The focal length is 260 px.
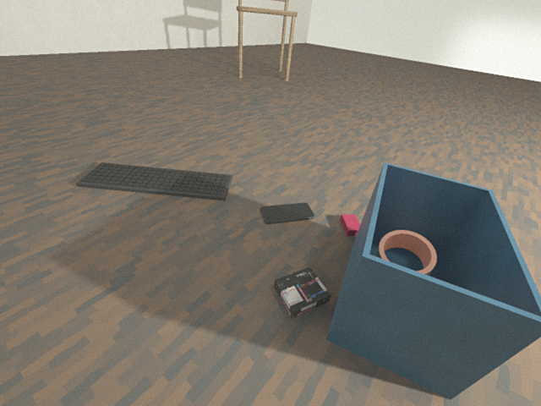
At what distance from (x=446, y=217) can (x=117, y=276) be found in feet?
2.288

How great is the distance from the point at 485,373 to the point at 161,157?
38.76 inches

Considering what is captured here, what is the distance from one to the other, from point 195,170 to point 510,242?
809mm

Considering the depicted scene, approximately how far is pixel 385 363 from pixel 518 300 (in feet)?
0.691

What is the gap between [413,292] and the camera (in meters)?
0.325

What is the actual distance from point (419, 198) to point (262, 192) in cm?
43.2

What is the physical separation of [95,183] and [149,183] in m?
0.151

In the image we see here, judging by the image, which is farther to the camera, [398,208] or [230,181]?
[230,181]

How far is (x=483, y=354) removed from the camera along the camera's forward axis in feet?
1.082

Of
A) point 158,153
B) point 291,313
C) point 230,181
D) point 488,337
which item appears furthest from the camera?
point 158,153

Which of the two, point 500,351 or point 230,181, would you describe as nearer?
point 500,351

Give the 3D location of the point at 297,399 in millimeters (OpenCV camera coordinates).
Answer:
(41, 293, 387)

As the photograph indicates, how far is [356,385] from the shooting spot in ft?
1.339

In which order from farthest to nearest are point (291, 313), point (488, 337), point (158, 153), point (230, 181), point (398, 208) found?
point (158, 153) > point (230, 181) > point (398, 208) > point (291, 313) > point (488, 337)

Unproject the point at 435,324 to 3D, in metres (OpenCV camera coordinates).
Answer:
(0.215, 0.158, 0.337)

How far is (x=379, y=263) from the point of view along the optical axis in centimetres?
32.4

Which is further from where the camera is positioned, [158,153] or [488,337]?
[158,153]

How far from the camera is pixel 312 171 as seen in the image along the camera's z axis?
949mm

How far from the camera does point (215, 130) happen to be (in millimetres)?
1178

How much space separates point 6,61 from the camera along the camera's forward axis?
1.894 m

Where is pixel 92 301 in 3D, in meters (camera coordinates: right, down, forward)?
(-0.331, 0.183, 0.483)

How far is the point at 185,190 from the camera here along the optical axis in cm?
75.9

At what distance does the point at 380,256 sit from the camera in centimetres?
46.0
